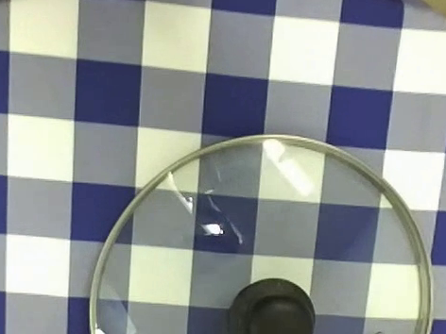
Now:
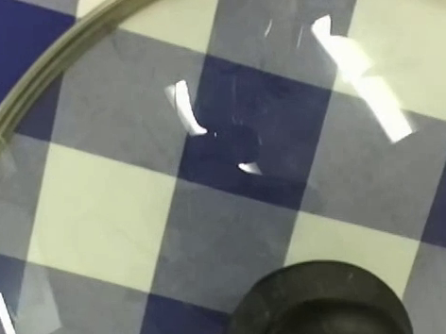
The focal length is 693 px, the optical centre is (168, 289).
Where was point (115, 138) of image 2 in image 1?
[162, 237]
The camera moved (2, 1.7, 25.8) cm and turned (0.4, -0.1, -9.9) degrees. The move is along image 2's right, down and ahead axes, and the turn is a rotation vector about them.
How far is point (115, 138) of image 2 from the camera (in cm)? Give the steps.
Same point in image 1: (162, 237)
Lens distortion: small
Corrected for the turn = (162, 237) rotated by (-0.4, 0.1, 9.9) degrees = (172, 242)
Parallax in y = 242 - 138 = 104 px
Pixels from centre = 242 - 289 = -47 px
Depth = (focal length × move down - pixels from centre × move ahead) / parallax = (693 × 1.7 - (-47) × 25.8) / 104 = (1178.1 - (-1212.6)) / 104 = 2390.7 / 104 = 23.0 cm
